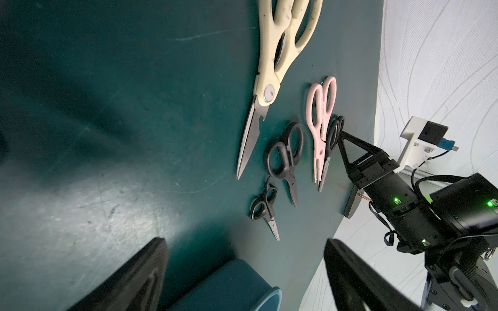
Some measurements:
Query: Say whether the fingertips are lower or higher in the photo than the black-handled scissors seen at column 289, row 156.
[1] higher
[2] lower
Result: [2] lower
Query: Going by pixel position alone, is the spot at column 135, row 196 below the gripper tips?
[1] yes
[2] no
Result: [2] no
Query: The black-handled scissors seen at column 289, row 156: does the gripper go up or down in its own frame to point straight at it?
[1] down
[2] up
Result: [1] down
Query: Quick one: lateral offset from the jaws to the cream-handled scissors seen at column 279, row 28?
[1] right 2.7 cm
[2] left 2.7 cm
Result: [1] right 2.7 cm
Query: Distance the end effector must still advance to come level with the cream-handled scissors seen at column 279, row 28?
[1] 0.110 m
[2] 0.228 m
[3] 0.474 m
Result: [1] 0.110 m
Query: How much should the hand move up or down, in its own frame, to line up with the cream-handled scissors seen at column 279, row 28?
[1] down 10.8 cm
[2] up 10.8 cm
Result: [2] up 10.8 cm
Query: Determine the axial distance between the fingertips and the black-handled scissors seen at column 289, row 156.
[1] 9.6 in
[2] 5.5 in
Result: [2] 5.5 in
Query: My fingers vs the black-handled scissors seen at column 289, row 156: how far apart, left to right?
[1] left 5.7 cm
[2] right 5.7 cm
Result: [2] right 5.7 cm
